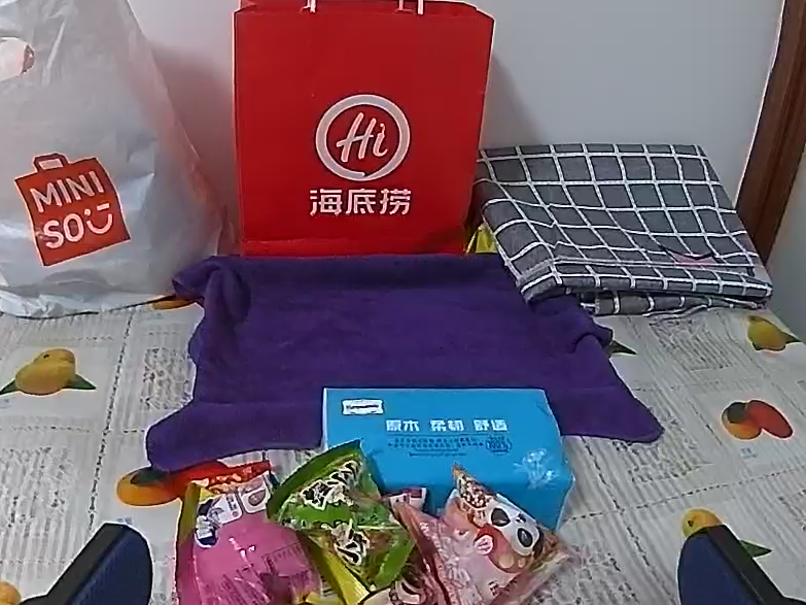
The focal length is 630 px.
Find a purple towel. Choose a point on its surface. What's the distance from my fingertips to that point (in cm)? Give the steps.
Where the fingertips would meet: at (414, 515), depth ≈ 13.1 cm
Purple towel: at (286, 328), depth ≈ 56.2 cm
Forward = object depth − fingertip depth = 56.2 − 13.1 = 43.1 cm
Right of the fingertips ≈ -11.6 cm
Down from the fingertips ≈ -5.4 cm
Straight-line distance = √(forward² + right² + down²) = √(43.1² + (-11.6)² + (-5.4)²) = 45.0 cm
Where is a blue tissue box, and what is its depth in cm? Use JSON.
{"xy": [413, 435], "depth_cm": 39.4}
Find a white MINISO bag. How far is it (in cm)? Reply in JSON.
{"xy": [75, 189], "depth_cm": 47.8}
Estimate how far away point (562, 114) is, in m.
0.705
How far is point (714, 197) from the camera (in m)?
0.731
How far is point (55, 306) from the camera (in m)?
0.540
